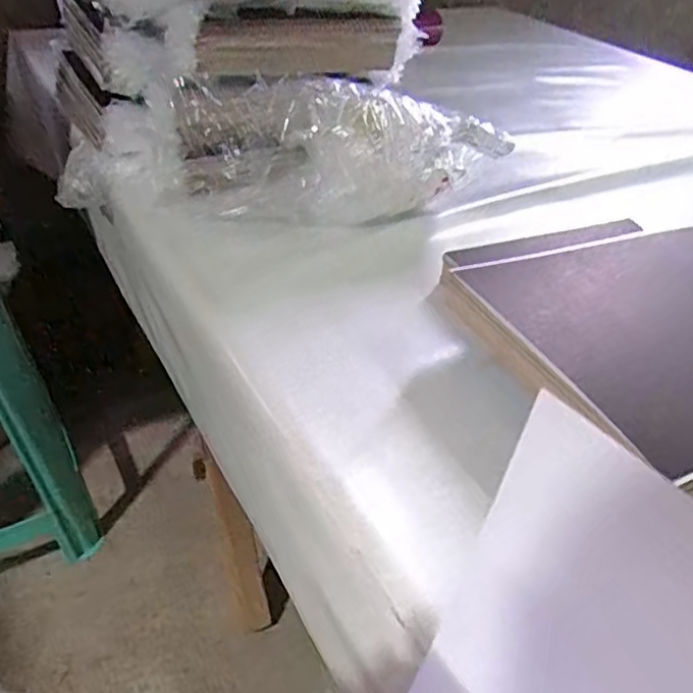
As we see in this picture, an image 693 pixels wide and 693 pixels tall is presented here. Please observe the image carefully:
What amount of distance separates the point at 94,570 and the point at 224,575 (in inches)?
11.11

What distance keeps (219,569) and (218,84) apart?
2.826 feet

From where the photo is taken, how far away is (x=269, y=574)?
1173 mm

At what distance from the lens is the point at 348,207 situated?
720 mm

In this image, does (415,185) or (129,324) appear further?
(129,324)

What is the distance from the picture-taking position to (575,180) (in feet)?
2.91

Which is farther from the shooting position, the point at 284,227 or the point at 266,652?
the point at 266,652

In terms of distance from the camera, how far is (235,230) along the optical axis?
737 mm

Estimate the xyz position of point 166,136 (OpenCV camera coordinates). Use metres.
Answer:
(-0.203, -0.237, 0.730)

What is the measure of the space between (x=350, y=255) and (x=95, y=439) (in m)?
0.87

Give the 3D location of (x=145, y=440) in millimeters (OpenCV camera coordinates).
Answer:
(-428, 200, 1376)

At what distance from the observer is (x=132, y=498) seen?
1338 mm

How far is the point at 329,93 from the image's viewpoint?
0.67 meters

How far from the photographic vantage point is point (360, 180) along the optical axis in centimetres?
70.0

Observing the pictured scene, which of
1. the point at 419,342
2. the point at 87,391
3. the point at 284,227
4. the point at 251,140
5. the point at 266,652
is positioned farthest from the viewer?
the point at 87,391

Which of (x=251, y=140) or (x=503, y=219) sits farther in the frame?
(x=503, y=219)

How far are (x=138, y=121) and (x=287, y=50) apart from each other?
0.616 ft

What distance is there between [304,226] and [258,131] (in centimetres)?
12.3

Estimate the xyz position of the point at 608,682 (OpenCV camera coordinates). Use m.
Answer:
(0.106, 0.136, 0.262)

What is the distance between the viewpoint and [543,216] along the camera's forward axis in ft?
2.58

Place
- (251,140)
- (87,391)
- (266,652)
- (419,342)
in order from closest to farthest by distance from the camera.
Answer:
(419,342) → (251,140) → (266,652) → (87,391)

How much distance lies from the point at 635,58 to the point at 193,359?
1054 millimetres

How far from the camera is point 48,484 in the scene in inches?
51.94
